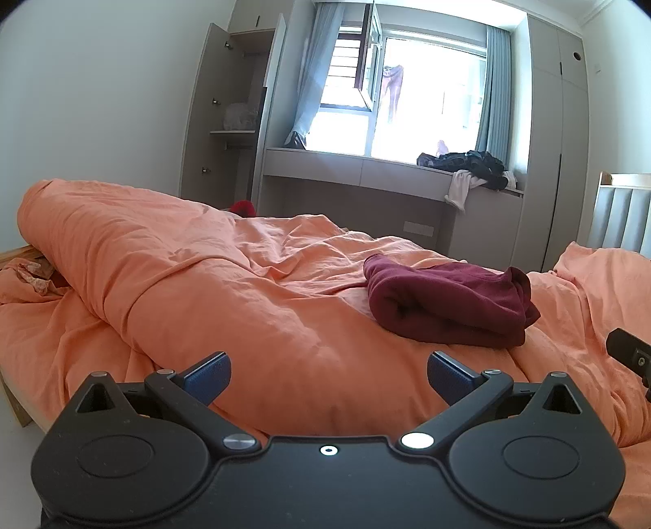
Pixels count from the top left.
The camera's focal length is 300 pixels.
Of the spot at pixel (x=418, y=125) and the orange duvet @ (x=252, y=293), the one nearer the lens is the orange duvet @ (x=252, y=293).
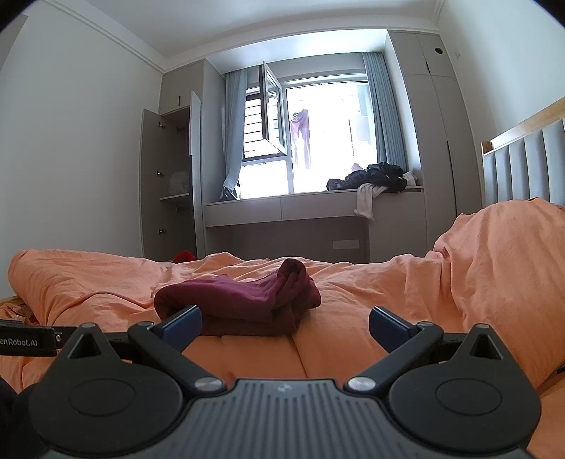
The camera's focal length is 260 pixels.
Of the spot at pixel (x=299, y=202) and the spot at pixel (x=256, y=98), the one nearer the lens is the spot at pixel (x=299, y=202).
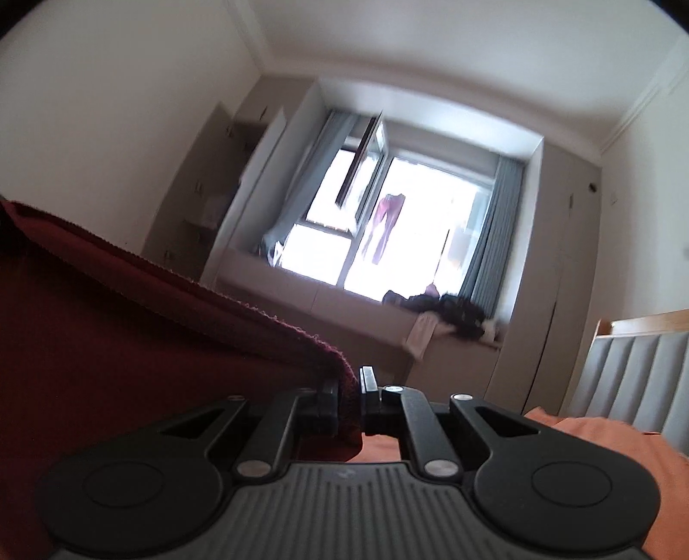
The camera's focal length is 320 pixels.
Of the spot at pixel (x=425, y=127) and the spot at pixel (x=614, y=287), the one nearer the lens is the spot at pixel (x=614, y=287).
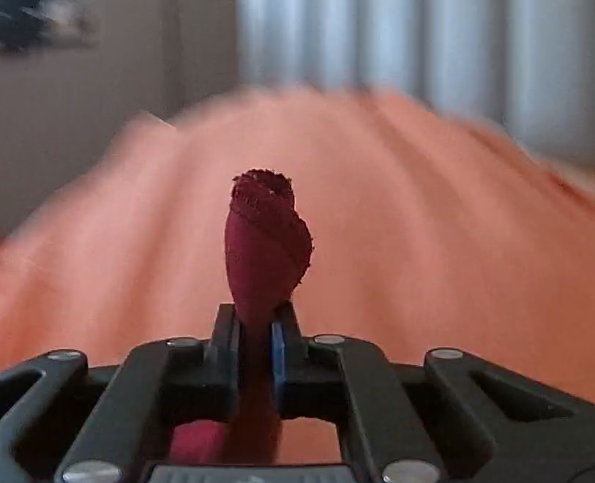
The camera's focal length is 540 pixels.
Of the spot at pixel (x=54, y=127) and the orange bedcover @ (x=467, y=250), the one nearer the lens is the orange bedcover @ (x=467, y=250).
